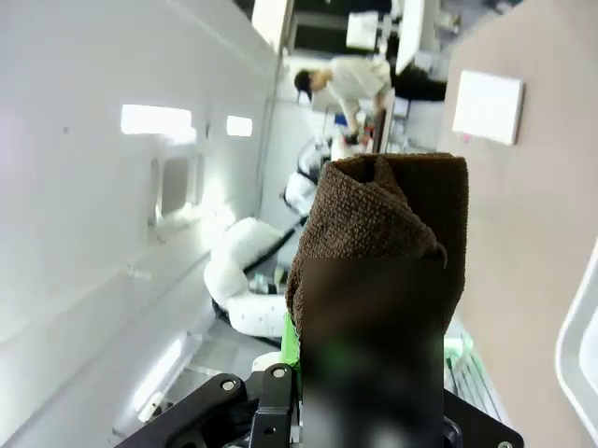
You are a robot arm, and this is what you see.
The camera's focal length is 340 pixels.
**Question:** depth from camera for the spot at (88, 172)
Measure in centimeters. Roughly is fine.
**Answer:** 193 centimeters.

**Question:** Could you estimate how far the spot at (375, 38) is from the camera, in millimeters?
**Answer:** 4240 millimeters.

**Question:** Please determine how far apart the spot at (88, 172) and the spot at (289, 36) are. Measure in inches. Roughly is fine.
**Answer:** 163 inches.

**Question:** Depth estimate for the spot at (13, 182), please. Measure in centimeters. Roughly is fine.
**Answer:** 133 centimeters.

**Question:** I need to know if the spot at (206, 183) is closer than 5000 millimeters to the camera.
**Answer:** Yes.

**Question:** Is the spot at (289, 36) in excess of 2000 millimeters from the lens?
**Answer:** Yes.

